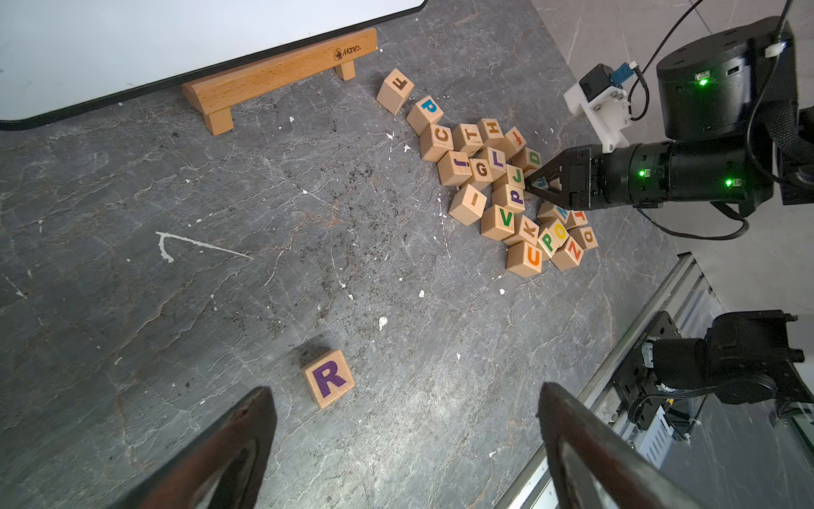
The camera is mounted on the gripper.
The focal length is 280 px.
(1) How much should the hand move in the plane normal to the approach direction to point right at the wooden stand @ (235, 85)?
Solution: Left: 13.4 centimeters / up: 9.1 centimeters
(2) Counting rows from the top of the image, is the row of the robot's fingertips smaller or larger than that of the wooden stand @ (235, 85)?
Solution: Larger
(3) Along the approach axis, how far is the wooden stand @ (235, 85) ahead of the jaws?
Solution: 19.0 centimeters
